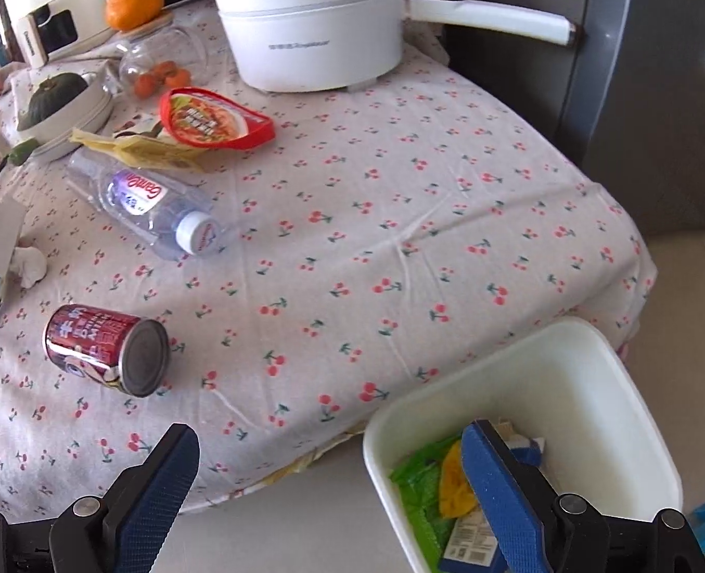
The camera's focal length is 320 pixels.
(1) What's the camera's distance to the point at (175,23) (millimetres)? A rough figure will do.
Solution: 380
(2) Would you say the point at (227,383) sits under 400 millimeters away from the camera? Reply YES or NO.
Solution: YES
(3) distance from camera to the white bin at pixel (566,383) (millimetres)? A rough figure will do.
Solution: 295
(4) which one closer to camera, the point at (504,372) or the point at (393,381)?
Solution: point at (393,381)
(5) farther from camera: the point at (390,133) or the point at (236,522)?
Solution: point at (236,522)
